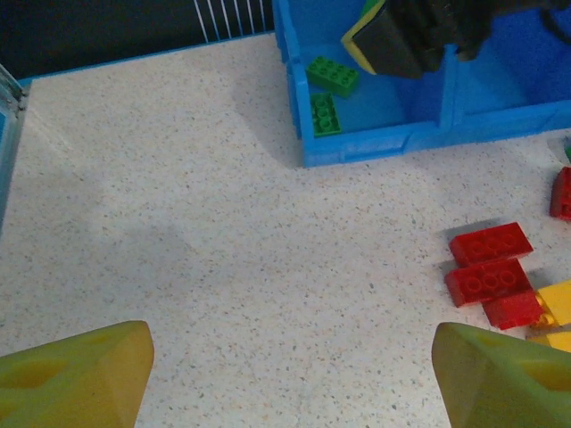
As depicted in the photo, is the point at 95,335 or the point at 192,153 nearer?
the point at 95,335

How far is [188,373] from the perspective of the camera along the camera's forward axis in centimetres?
31.5

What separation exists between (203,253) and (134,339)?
0.29 m

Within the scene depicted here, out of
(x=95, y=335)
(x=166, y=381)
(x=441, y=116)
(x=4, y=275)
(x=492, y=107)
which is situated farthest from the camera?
(x=492, y=107)

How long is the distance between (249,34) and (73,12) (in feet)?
0.80

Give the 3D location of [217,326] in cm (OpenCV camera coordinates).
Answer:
(-6.5, 10.9, 33.3)

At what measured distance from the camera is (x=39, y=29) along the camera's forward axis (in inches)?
18.87

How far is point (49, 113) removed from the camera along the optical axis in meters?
0.48

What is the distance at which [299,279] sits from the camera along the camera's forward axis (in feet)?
1.14

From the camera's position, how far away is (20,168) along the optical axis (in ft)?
1.44

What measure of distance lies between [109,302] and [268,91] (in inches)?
12.68

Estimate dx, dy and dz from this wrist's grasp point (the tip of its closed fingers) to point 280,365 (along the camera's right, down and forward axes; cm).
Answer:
(-0.6, 10.3, 22.1)

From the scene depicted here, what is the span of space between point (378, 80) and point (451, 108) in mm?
144

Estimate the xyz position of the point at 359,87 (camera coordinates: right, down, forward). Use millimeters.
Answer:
(97, -165, 456)

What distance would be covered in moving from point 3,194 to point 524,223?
601 millimetres

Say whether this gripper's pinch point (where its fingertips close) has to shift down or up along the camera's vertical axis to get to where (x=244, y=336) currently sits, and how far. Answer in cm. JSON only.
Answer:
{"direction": "down", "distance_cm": 8.2}

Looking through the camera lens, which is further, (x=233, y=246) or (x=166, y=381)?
(x=233, y=246)

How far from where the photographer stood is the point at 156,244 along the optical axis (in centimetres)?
37.7

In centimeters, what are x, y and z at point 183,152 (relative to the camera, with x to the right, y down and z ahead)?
(-12.7, -7.5, 43.1)

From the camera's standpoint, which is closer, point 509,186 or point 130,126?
point 509,186

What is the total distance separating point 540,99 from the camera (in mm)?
408

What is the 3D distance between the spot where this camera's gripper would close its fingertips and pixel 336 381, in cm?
24.4

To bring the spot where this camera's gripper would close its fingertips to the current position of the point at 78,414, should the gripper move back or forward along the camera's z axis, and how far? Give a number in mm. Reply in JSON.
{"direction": "back", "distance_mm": 30}

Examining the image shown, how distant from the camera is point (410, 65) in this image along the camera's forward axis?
24.0 cm

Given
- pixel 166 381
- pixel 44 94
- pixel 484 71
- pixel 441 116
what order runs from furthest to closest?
1. pixel 44 94
2. pixel 484 71
3. pixel 441 116
4. pixel 166 381

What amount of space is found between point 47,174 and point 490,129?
0.52 meters

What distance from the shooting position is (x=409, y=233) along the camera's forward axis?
36.2 centimetres
